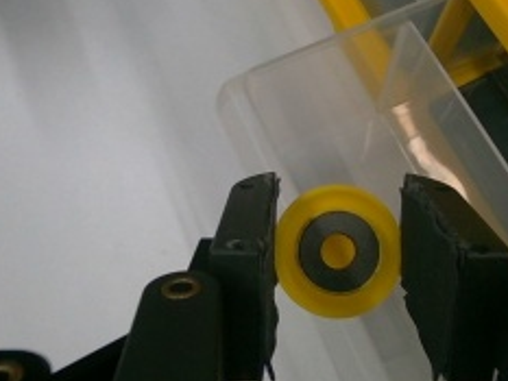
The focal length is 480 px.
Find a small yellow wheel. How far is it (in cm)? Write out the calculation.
Location: (339, 249)
Opposite edges: (337, 186), (337, 316)
Size in the image = 316 − 186 = 130 px
Real size ≈ 2.4 cm
Distance from the camera = focal length × real size / size in the image = 480 × 2.4 / 130 = 8.9 cm
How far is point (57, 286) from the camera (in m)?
0.25
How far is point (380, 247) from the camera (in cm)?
8.7
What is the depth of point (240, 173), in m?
0.27
